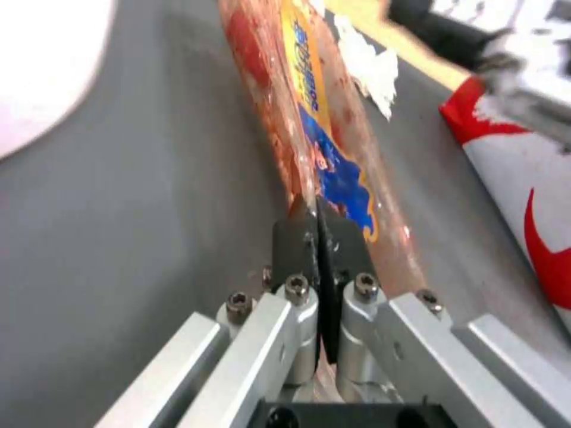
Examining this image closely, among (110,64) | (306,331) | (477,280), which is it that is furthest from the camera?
(477,280)

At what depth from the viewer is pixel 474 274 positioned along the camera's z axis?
249 millimetres

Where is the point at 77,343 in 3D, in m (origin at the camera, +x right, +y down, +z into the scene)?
(-0.074, 0.035, 0.101)

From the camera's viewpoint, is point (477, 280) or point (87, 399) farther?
point (477, 280)

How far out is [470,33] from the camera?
141 millimetres

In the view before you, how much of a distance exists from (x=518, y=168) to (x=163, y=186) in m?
0.367

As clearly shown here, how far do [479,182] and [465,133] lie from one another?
0.052m

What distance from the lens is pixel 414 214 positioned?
244 millimetres

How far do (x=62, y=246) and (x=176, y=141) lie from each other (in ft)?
0.228

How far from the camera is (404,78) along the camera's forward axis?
0.403 metres

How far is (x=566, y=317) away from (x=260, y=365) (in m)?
0.364

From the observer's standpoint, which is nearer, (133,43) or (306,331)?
(306,331)

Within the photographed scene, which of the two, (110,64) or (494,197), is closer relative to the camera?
(110,64)

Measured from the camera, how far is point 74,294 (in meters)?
0.107

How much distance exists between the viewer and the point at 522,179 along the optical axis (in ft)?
1.035

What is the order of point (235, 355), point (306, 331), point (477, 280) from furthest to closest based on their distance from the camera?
point (477, 280) > point (306, 331) > point (235, 355)

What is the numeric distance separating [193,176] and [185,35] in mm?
98

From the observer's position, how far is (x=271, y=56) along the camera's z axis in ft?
0.503

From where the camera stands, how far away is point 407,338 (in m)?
0.076

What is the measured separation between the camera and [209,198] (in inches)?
6.12

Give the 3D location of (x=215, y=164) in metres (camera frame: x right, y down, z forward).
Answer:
(-0.041, -0.021, 0.167)

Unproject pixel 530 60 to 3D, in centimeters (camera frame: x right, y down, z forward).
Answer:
(10.7, -5.0, 12.5)

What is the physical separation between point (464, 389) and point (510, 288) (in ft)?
0.904
